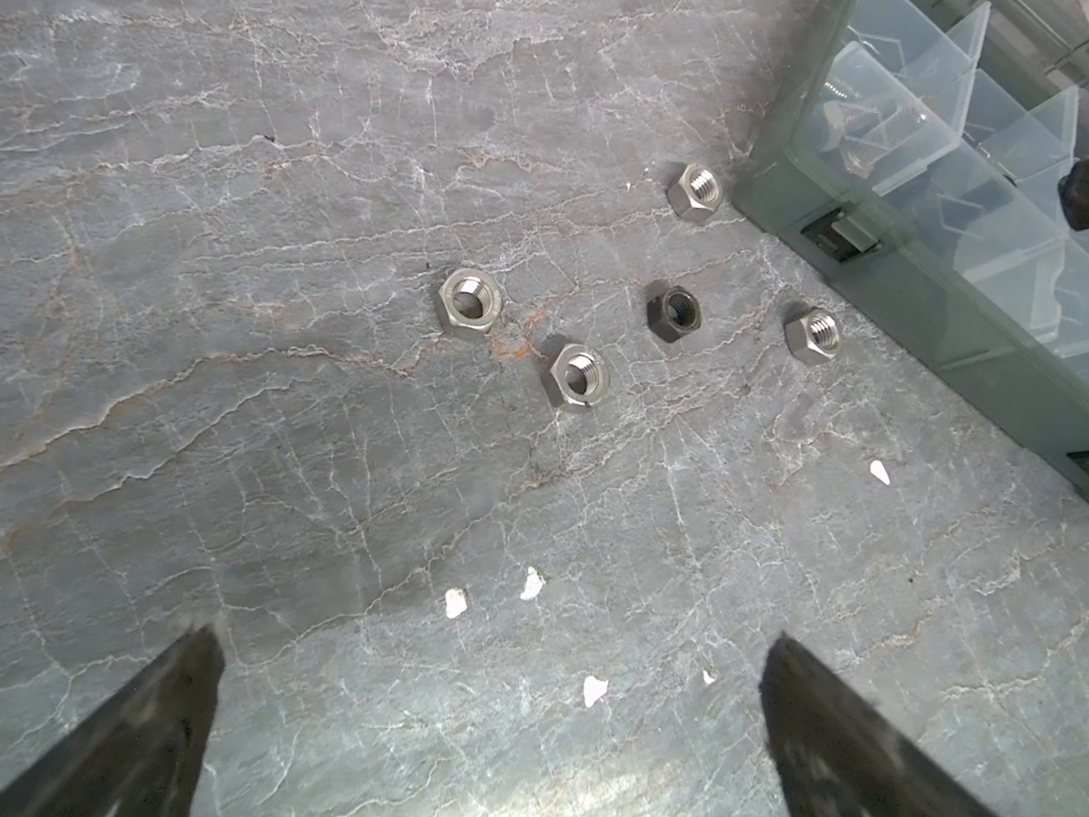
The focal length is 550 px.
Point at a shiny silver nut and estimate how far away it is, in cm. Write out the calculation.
Location: (468, 299)
Opposite edges: (457, 336), (479, 270)
Span in pixels = sqrt((479 - 457)**2 + (336 - 270)**2) = 70 px
Real span ~ 2.7 cm
Distance from the camera = focal length * real span / span in pixels = 550 * 2.7 / 70 = 21.2 cm
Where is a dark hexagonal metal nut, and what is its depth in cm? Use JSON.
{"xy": [675, 306], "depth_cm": 25.5}
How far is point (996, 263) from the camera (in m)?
0.295
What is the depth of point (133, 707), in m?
0.073
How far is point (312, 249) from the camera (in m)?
0.210
